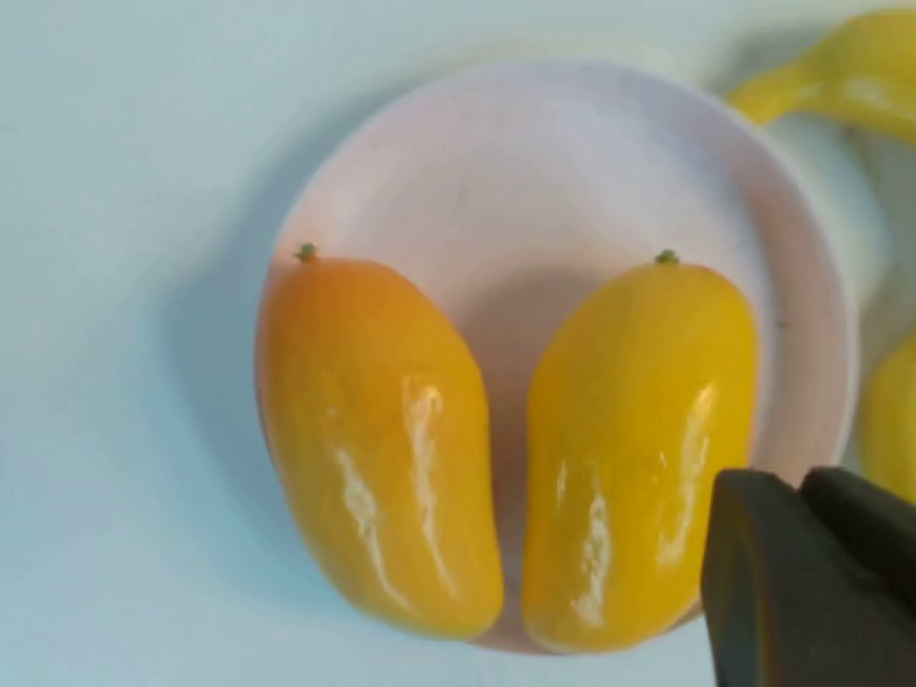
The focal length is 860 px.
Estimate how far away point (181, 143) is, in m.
0.296
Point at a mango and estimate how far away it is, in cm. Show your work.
Position in the image: (374, 400)
Endpoints: (361, 261), (391, 623)
Span in the image = √((391 − 361)² + (623 − 261)²) = 363 px
True span ≈ 10.9 cm
Depth = focal length × true span ÷ span in the image = 860 × 10.9 ÷ 363 = 25.8 cm
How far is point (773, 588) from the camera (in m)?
0.081
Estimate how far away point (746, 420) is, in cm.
23.9
